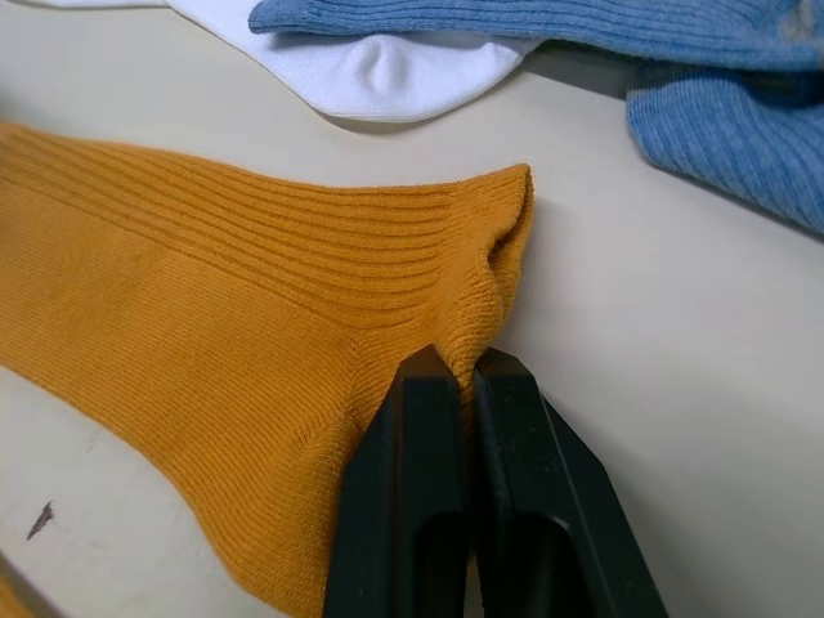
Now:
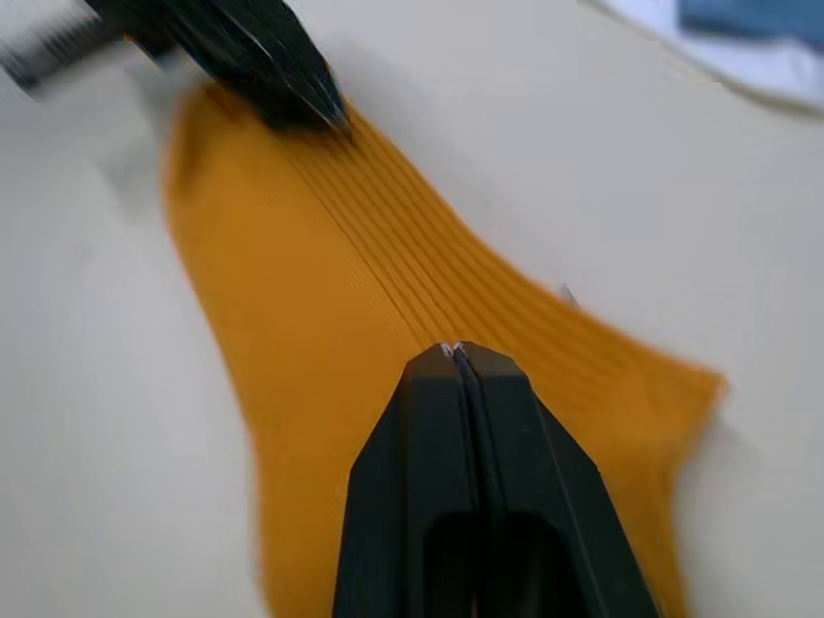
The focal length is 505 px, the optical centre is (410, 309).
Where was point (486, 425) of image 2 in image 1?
on the gripper
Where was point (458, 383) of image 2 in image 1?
on the gripper
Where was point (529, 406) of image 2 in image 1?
on the gripper
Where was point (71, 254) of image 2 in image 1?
out of view
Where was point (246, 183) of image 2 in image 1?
out of view
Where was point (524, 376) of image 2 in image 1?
on the gripper
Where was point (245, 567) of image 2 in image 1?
out of view
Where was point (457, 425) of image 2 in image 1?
on the gripper
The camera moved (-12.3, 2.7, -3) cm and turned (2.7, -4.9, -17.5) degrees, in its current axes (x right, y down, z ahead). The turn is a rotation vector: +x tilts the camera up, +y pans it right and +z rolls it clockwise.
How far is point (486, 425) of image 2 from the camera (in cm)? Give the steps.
Same point in image 1: it moves with the camera, so can't triangulate
Estimated depth ≈ 6.7 cm
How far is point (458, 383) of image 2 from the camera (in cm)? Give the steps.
Same point in image 1: it moves with the camera, so can't triangulate
Estimated depth ≈ 7.3 cm
